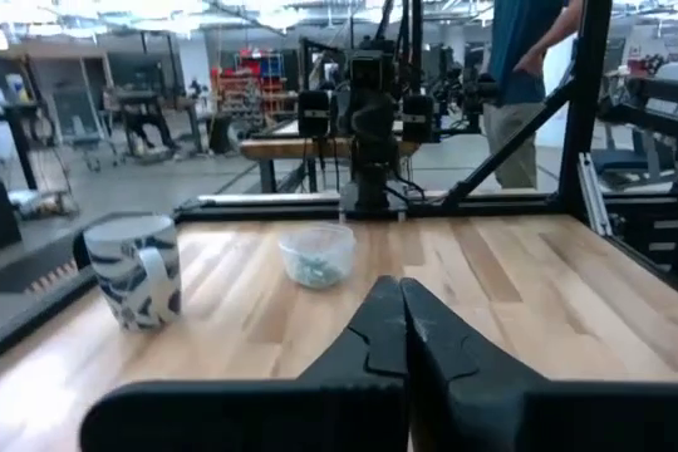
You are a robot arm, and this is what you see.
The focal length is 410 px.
Q1. How long is the cup at (x=129, y=242) at its longest point? [centimeters] A rough figure will do. Number only.
A1. 13

